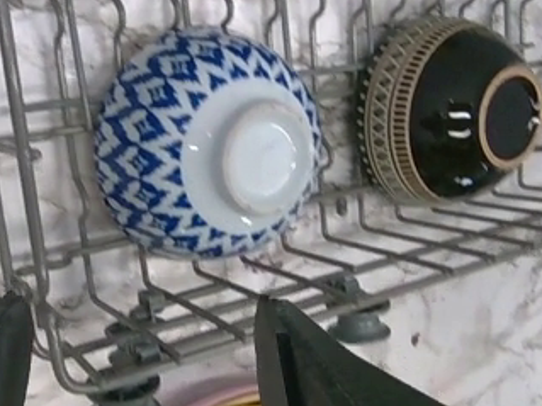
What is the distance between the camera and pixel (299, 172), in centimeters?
30.1 centimetres.

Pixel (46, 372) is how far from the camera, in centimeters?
32.2 centimetres.

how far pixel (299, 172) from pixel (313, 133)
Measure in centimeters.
2.5 centimetres.

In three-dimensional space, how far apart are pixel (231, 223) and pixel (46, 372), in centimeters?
12.5 centimetres.

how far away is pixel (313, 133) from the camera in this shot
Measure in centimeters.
31.7 centimetres.

